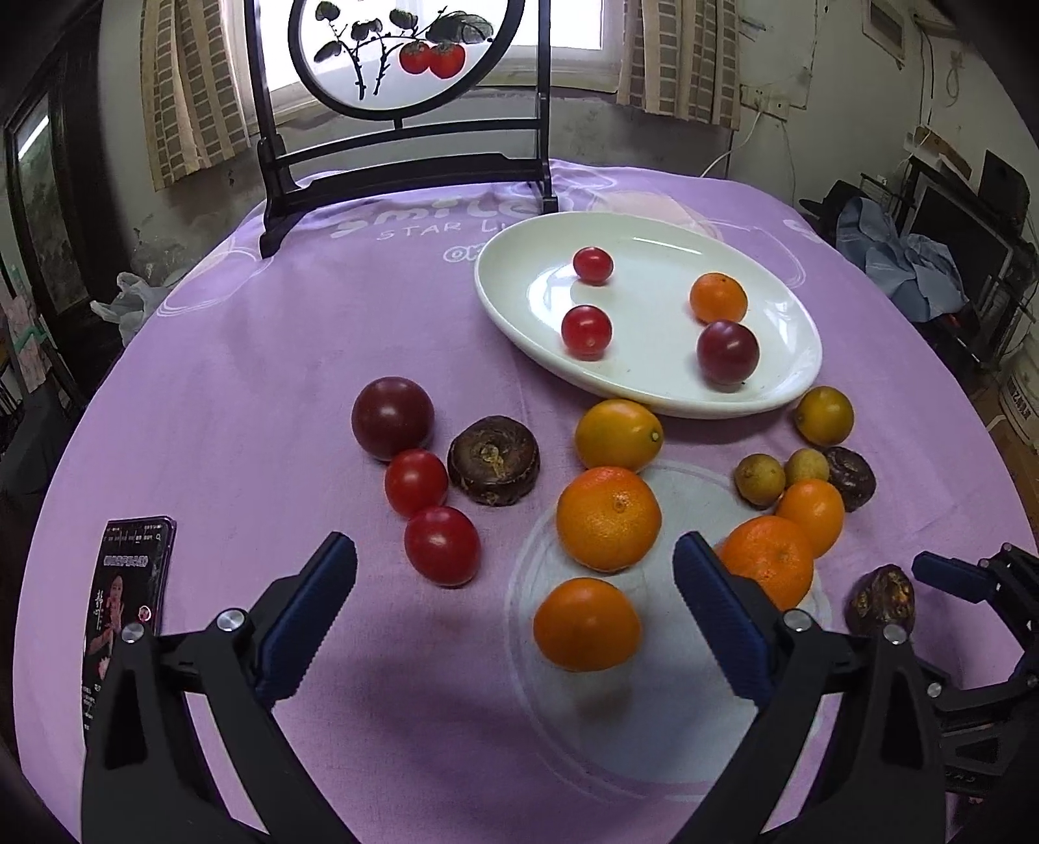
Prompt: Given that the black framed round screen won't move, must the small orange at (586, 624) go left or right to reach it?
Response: left

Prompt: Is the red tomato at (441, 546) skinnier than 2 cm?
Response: no

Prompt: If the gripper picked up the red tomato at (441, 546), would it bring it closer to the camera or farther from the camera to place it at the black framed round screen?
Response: farther

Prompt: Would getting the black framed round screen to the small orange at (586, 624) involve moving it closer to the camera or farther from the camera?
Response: closer

